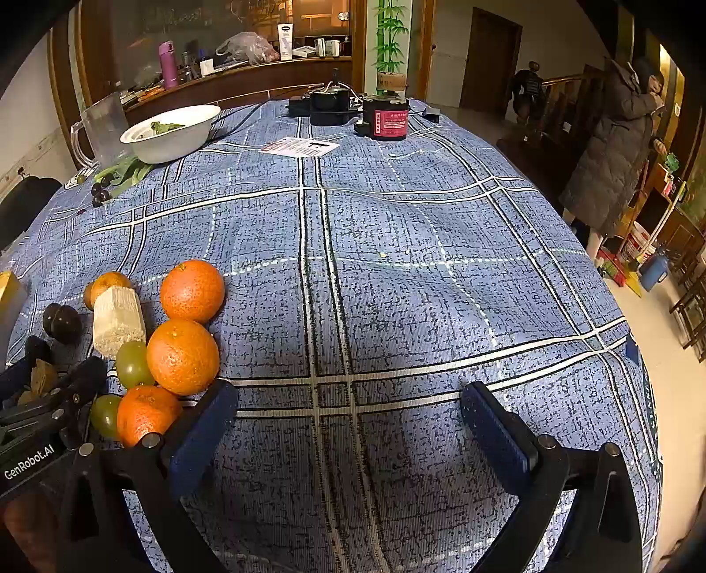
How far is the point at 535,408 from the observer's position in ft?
0.327

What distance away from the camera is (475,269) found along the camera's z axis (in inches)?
6.10

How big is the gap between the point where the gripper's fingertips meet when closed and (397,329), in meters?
0.033

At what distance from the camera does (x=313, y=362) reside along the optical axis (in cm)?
12.2

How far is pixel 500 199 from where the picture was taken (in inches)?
7.56

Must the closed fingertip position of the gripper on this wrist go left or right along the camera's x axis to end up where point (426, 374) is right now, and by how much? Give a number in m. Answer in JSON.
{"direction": "right", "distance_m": 0.034}

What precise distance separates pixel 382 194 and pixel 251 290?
131 mm

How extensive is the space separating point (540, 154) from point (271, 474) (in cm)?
326.8

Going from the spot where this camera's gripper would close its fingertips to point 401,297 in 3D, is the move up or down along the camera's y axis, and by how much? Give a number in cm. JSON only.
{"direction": "up", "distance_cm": 4.0}

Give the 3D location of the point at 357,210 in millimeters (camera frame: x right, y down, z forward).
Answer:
(6, -65, 180)

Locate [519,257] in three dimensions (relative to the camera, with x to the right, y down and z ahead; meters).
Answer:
(0.119, -0.032, 0.160)

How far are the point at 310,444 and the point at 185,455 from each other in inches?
2.11

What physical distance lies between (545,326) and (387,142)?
261 mm

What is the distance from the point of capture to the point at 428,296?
139 millimetres

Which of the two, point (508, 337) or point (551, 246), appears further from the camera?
point (551, 246)

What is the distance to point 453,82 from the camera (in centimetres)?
289.0

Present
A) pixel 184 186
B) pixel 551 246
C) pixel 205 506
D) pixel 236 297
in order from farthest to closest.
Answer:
pixel 184 186 > pixel 551 246 > pixel 236 297 > pixel 205 506

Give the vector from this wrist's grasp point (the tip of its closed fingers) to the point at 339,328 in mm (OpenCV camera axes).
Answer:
(-6, -25, 3)

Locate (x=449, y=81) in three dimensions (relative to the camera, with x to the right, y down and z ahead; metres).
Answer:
(1.543, -3.413, 2.884)

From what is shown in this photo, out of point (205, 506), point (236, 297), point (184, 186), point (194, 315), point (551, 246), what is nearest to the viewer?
point (205, 506)

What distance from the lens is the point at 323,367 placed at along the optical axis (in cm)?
12.1

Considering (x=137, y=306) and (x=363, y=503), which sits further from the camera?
(x=137, y=306)

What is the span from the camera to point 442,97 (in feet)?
10.228

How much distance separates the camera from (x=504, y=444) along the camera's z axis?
6.7 cm

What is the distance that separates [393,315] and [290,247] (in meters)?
0.078

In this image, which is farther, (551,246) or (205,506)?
(551,246)

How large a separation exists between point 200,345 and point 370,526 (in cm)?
10.3
